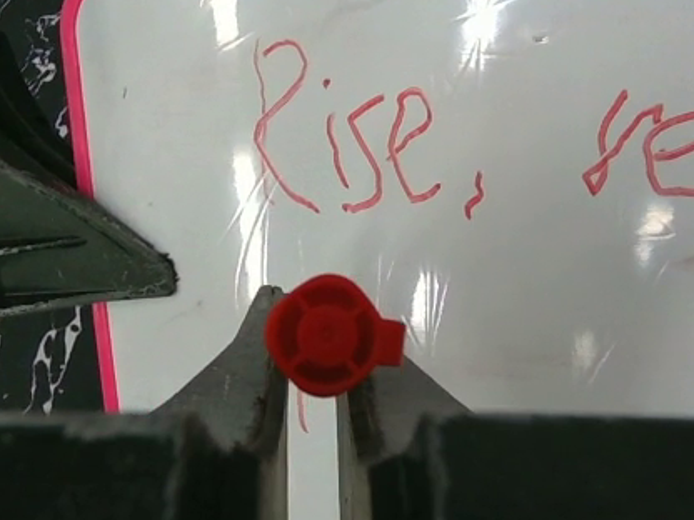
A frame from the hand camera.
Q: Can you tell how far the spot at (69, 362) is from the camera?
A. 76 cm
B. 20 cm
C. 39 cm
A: C.
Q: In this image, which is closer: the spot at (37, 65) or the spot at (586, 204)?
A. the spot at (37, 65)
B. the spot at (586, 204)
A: B.
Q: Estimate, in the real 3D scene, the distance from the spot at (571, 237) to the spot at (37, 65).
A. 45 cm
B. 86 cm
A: A.
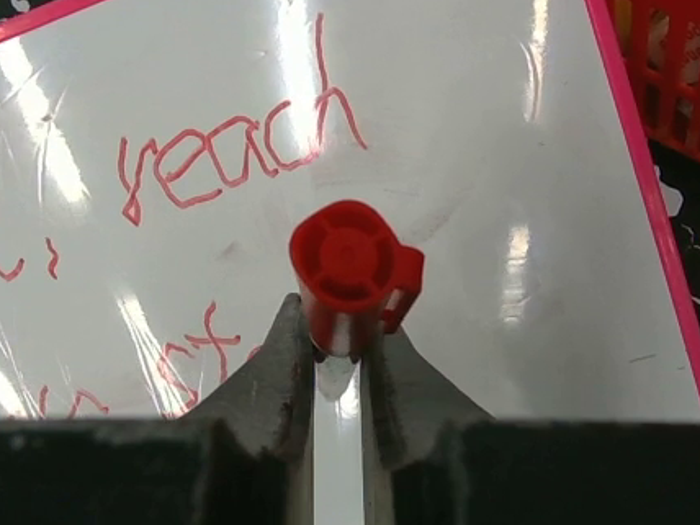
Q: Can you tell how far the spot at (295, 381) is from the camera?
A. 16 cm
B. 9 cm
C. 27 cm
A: B.
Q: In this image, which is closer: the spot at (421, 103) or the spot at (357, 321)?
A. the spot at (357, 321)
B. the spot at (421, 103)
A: A.
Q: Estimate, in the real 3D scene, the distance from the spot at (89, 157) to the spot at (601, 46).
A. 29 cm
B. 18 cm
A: B.
